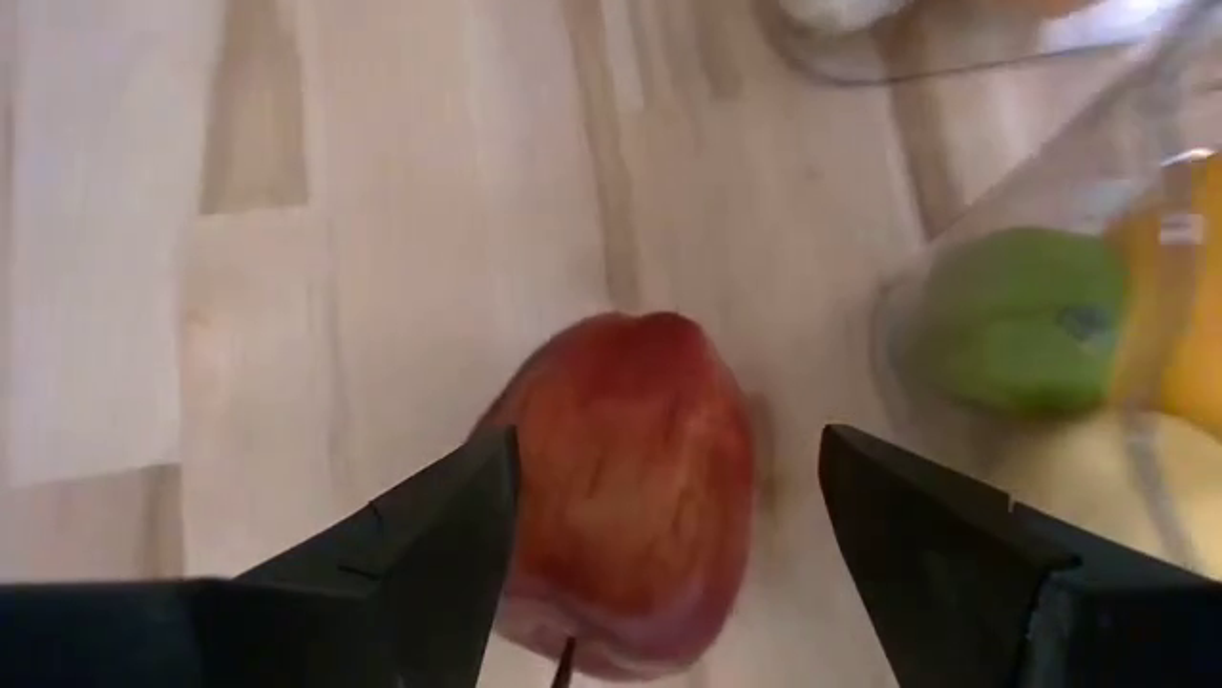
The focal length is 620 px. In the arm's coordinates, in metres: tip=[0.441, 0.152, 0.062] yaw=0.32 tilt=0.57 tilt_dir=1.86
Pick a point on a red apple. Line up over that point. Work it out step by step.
Red apple: at (631, 499)
Where the gripper would land: (678, 454)
Gap right in the image: about -0.009 m
Gap up in the image: about -0.009 m
Image right, in the arm's axes = (cos(yaw), sin(yaw)) = (cos(0.32), sin(0.32)) = (0.949, 0.315)
Image up, in the arm's axes = (-sin(yaw), cos(yaw)) = (-0.315, 0.949)
Move = gap right * image right + gap up * image up = -0.009 * (0.949, 0.315) + (-0.009) * (-0.315, 0.949) = (-0.006, -0.011) m
Target = tip + move = (0.441, 0.152) + (-0.006, -0.011) = (0.435, 0.141) m
Distance to move = sqrt((-0.006)^2 + (-0.011)^2) = 0.013 m
Lined up to begin with (within 0.02 m)? 0.013 < 0.02, so yes
